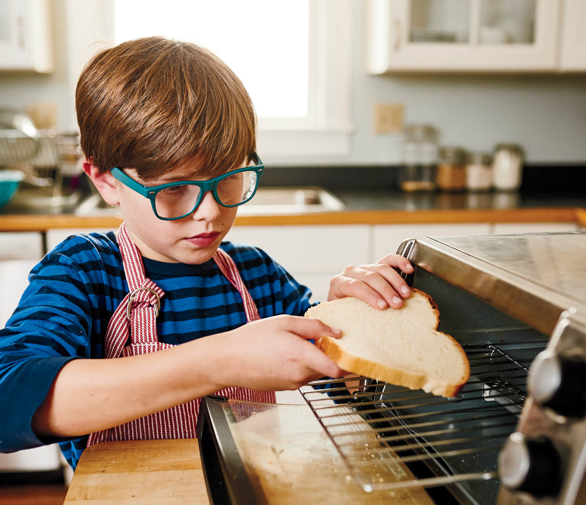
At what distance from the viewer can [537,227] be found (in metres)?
2.11

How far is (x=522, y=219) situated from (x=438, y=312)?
152cm

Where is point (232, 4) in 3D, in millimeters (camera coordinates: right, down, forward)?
(-266, -1087, 2580)

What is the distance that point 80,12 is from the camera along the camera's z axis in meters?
2.41

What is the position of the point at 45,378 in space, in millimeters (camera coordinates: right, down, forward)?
(-273, 139, 649)

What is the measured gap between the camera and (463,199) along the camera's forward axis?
2398mm

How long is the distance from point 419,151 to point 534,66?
0.57 metres

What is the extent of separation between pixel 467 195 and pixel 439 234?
59 cm

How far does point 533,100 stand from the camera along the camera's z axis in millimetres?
2732

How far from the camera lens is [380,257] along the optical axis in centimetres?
206

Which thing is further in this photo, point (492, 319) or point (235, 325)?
point (235, 325)

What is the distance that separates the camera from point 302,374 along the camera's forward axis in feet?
2.00

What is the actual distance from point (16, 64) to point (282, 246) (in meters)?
1.19

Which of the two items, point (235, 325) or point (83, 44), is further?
point (83, 44)

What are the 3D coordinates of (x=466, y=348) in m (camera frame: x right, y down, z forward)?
(0.22, 0.12, 0.75)

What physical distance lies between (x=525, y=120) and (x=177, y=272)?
226 centimetres

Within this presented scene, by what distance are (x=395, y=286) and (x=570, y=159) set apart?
94.8 inches

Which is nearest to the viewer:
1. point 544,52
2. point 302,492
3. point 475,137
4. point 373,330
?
point 302,492

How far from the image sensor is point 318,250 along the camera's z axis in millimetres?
2064

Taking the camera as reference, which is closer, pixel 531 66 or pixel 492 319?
pixel 492 319

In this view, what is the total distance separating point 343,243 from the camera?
6.77 feet

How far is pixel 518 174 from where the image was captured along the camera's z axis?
8.65 ft

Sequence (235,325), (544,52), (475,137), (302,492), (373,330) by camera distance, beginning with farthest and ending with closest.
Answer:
(475,137)
(544,52)
(235,325)
(373,330)
(302,492)
